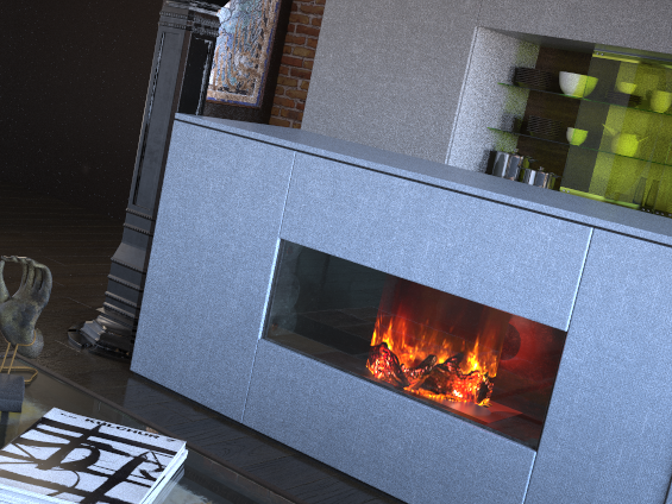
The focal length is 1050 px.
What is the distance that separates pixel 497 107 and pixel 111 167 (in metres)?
2.24

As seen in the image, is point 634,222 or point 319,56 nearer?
point 634,222

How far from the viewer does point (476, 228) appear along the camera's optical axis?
259 cm

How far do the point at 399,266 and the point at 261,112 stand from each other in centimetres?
419

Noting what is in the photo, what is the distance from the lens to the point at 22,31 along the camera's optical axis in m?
6.59

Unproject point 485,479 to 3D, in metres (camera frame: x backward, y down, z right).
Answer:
(-2.58, 0.55, 0.36)

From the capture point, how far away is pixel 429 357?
2695 mm

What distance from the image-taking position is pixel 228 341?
3.07 m

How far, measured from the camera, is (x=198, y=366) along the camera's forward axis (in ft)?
10.3

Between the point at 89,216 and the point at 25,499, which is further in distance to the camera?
the point at 89,216

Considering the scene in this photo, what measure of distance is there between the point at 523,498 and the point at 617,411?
1.05 ft

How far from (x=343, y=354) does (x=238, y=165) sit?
2.08 feet

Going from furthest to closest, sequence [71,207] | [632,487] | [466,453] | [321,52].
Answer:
[71,207]
[321,52]
[466,453]
[632,487]

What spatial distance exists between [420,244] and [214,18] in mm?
1248

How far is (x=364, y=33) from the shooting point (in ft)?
18.2

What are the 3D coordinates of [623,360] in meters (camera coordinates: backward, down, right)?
(-2.39, 0.24, 0.64)

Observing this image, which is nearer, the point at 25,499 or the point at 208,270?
the point at 25,499

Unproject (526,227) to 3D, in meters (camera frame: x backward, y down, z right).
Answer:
(-2.52, -0.06, 0.45)

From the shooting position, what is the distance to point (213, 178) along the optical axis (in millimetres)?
3099

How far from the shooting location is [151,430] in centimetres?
173

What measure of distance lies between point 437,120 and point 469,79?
255 mm

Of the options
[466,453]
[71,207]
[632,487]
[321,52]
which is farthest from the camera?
[71,207]

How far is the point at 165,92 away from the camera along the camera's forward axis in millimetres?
3462
